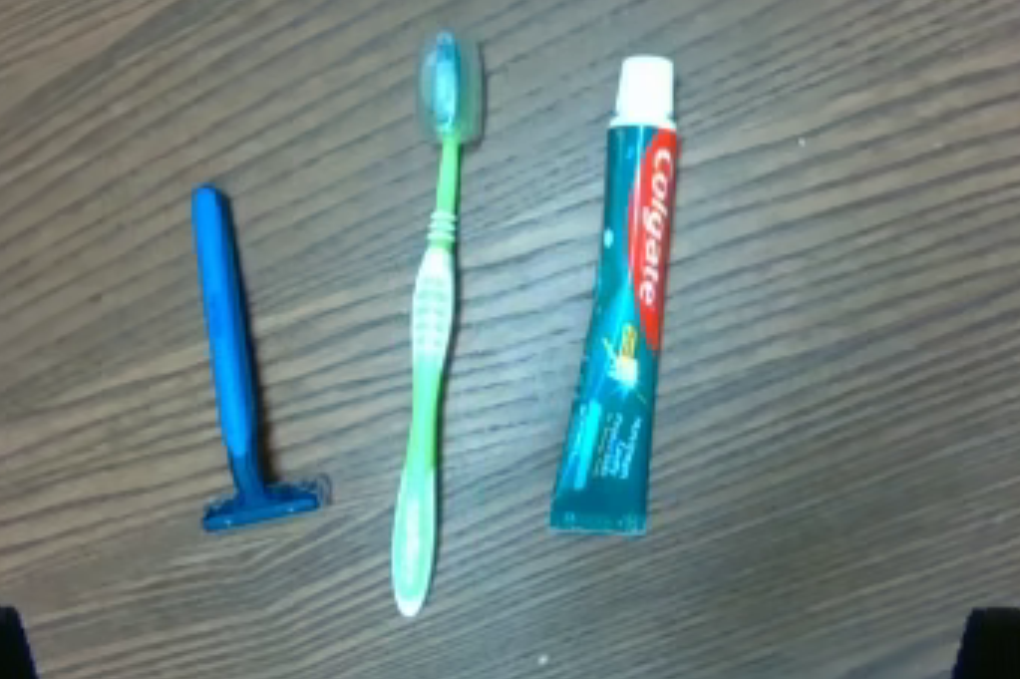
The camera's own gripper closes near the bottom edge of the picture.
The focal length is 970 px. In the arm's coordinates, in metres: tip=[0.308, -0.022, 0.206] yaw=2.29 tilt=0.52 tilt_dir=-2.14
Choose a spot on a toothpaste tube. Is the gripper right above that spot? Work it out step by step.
Toothpaste tube: at (599, 489)
Spot straight below the gripper: (581, 471)
Error right in the picture ≈ 0.005 m
Error up in the picture ≈ -0.006 m
Picture right, in the arm's axes = (cos(yaw), sin(yaw)) = (cos(2.29), sin(2.29)) = (-0.659, 0.752)
Picture up, in the arm's axes = (-sin(yaw), cos(yaw)) = (-0.752, -0.659)
Move = error right × picture right + error up × picture up = 0.005 × (-0.659, 0.752) + (-0.006) × (-0.752, -0.659) = (0.001, 0.008) m
Target = tip + move = (0.308, -0.022) + (0.001, 0.008) = (0.309, -0.014) m
Length of the move = √(0.001² + 0.008²) = 0.008 m
Lined up (within 0.02 m)? 0.008 < 0.02, so yes
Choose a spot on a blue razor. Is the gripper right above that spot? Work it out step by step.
Blue razor: at (261, 504)
Spot straight below the gripper: (581, 471)
Error right in the picture ≈ -0.105 m
Error up in the picture ≈ -0.014 m
Picture right, in the arm's axes = (cos(yaw), sin(yaw)) = (cos(2.29), sin(2.29)) = (-0.659, 0.752)
Picture up, in the arm's axes = (-sin(yaw), cos(yaw)) = (-0.752, -0.659)
Move = error right × picture right + error up × picture up = -0.105 × (-0.659, 0.752) + (-0.014) × (-0.752, -0.659) = (0.080, -0.070) m
Target = tip + move = (0.308, -0.022) + (0.080, -0.070) = (0.388, -0.092) m
Length of the move = √(0.080² + (-0.070)²) = 0.106 m
Lined up (within 0.02 m)? 0.106 ≥ 0.02, so no
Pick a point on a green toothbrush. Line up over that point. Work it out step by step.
Green toothbrush: at (447, 64)
Spot straight below the gripper: (581, 471)
Error right in the picture ≈ -0.042 m
Error up in the picture ≈ 0.128 m
Picture right, in the arm's axes = (cos(yaw), sin(yaw)) = (cos(2.29), sin(2.29)) = (-0.659, 0.752)
Picture up, in the arm's axes = (-sin(yaw), cos(yaw)) = (-0.752, -0.659)
Move = error right × picture right + error up × picture up = -0.042 × (-0.659, 0.752) + 0.128 × (-0.752, -0.659) = (-0.069, -0.116) m
Target = tip + move = (0.308, -0.022) + (-0.069, -0.116) = (0.239, -0.138) m
Length of the move = √((-0.069)² + (-0.116)²) = 0.135 m
Lined up already (within 0.02 m)? 0.135 ≥ 0.02, so no
